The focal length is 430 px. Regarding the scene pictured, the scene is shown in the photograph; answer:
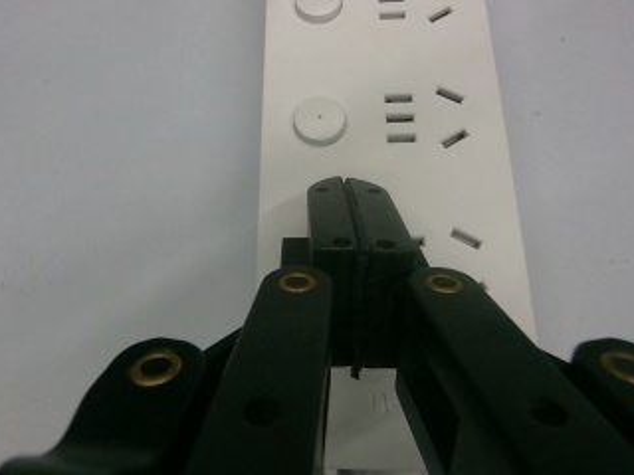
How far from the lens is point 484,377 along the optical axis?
0.05m

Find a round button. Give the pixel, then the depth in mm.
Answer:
[321, 119], 124 mm

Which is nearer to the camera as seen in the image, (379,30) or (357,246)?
(357,246)

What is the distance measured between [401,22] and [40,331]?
15.4cm

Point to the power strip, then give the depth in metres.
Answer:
[367, 60], 0.131 metres

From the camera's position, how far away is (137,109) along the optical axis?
0.17 meters

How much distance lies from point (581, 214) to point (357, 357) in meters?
0.10

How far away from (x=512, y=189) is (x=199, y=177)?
103 mm

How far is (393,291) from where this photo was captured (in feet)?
0.26

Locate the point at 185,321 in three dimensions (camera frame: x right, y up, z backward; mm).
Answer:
(-43, -27, -139)

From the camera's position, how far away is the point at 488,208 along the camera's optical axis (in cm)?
11.5

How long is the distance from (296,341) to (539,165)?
0.13m

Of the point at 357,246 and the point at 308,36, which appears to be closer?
the point at 357,246

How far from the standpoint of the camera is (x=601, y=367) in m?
0.06

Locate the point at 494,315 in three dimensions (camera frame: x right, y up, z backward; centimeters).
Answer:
(2.7, -1.2, -6.7)

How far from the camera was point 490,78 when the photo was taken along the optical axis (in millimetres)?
127

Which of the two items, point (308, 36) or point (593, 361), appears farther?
point (308, 36)

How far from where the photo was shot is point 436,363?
63mm

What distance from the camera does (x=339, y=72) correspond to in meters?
0.13
